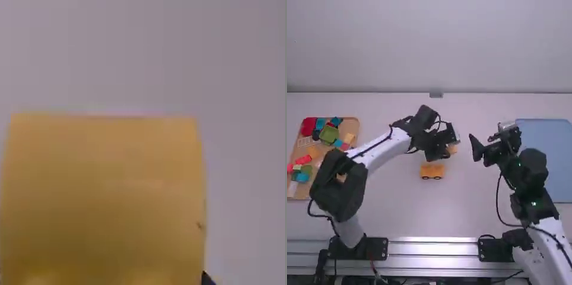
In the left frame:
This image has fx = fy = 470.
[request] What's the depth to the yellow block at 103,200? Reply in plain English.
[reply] Judging by eye, the yellow block at 103,200 is 7.6 centimeters from the camera.
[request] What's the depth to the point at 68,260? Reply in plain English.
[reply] Judging by eye, the point at 68,260 is 7.6 centimeters from the camera.
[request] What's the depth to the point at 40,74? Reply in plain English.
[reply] Judging by eye, the point at 40,74 is 22.2 centimeters from the camera.
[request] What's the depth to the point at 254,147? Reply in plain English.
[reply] Judging by eye, the point at 254,147 is 23.5 centimeters from the camera.
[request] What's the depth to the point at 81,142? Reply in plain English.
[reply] Judging by eye, the point at 81,142 is 8.0 centimeters from the camera.
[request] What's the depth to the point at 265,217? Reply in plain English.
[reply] Judging by eye, the point at 265,217 is 23.0 centimeters from the camera.
